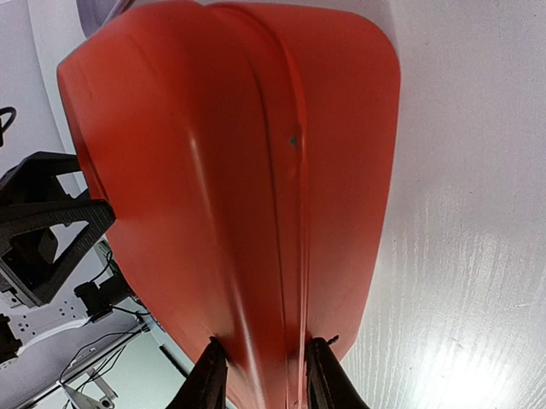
What's the distance to the surface at (160, 393) from the camera position? A rough figure will do. 35in
How far into the scene is the surface at (412, 181), counting from the camera? A rough figure will do. 4in
Range to the surface at (124, 187)? A rough figure will do. 4in
Is the surface at (389, 353) more distant from the camera than 3in? yes
What depth does the camera see the surface at (278, 355) at? A rough figure will do. 3in
